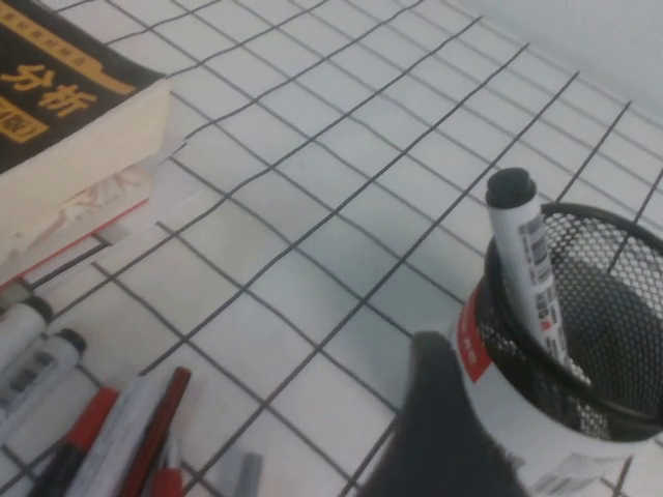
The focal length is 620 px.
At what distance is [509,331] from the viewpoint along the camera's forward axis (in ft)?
0.700

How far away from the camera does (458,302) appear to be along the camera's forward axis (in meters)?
0.336

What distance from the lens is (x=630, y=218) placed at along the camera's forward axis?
1.380ft

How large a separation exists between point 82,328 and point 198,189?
0.107 metres

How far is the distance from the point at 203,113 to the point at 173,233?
105mm

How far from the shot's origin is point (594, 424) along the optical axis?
20.5 cm

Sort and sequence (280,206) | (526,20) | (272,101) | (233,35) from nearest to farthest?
(280,206) → (272,101) → (233,35) → (526,20)

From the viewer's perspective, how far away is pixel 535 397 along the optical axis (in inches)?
8.24

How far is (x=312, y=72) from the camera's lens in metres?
0.454

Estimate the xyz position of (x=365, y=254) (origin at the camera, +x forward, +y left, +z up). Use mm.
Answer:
(347, -23, 1)

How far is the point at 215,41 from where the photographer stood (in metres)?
0.453

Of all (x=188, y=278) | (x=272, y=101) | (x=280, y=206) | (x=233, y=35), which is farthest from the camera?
(x=233, y=35)

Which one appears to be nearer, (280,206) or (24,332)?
(24,332)

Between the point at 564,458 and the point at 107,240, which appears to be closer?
the point at 564,458

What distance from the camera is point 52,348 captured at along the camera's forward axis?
25.8 centimetres

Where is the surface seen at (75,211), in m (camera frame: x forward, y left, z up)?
(0.300, 0.118, 0.021)

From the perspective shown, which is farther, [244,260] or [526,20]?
[526,20]

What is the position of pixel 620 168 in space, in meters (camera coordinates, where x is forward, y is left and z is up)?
(0.457, -0.215, 0.063)

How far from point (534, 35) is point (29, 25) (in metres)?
0.413

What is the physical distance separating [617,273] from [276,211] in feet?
0.587

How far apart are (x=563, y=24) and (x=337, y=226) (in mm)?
317

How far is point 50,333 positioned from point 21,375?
2.8 centimetres

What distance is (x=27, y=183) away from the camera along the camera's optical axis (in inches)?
10.40
